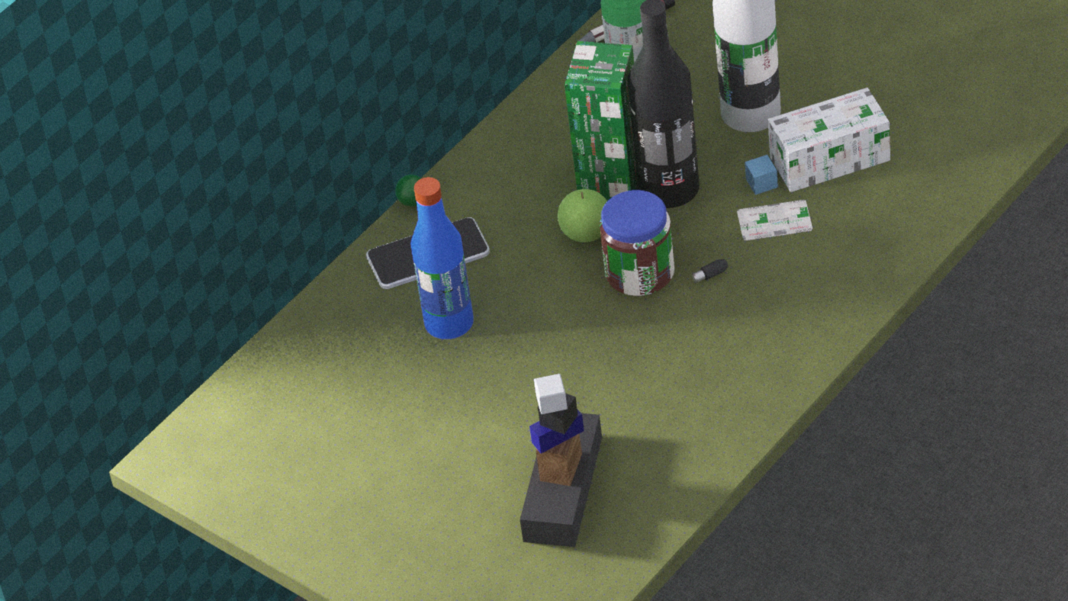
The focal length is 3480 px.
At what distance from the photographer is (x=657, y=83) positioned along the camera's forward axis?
13.688 ft

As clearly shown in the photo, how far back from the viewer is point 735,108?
14.339ft

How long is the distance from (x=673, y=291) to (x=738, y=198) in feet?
0.57

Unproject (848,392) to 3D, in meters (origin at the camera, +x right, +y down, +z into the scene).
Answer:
(0.482, 0.141, 5.333)

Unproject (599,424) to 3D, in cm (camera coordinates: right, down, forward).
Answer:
(7.6, 14.4, 404.4)

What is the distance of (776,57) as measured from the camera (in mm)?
4338

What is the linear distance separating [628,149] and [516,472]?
46.5 cm

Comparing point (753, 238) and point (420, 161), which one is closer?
point (753, 238)

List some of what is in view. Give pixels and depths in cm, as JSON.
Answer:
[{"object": "cube", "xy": [551, 393], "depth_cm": 387.6}, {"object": "card", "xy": [774, 220], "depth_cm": 428.3}]

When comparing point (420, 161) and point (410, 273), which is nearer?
point (410, 273)

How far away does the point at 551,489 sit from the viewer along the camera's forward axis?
3970 millimetres

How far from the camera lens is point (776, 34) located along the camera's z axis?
14.155ft

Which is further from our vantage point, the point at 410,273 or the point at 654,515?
the point at 410,273

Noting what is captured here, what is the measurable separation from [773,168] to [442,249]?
466 millimetres

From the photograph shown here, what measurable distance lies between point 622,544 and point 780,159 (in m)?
0.61

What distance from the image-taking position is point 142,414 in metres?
4.64

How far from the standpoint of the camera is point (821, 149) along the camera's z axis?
168.46 inches

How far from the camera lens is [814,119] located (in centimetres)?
430.1
